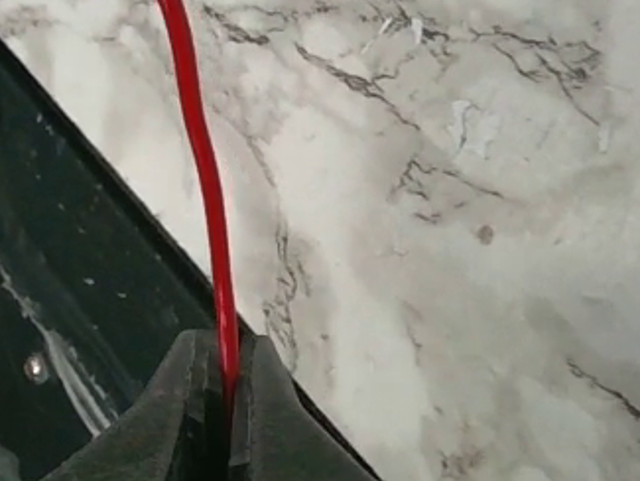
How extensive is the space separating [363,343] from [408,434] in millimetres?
26

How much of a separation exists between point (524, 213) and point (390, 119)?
4.4 centimetres

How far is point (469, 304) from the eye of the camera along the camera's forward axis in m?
0.210

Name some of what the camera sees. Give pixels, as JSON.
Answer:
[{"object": "red cable", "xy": [184, 46]}]

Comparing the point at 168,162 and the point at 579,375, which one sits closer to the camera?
the point at 579,375

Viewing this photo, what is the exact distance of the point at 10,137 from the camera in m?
0.333

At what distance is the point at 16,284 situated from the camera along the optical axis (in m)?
0.330

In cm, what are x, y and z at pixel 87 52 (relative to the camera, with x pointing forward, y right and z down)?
(30.0, -8.3, -6.7)

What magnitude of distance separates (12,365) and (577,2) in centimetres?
25.0

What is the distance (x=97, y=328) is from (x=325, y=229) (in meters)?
0.110

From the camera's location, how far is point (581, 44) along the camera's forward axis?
0.190 meters

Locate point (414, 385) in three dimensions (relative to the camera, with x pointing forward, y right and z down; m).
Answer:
(0.220, 0.024, 0.037)

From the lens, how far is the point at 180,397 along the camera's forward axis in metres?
0.109

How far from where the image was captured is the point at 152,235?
0.284m

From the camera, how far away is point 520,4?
0.199 metres

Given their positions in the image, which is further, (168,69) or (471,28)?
(168,69)

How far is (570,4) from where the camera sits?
19.2cm
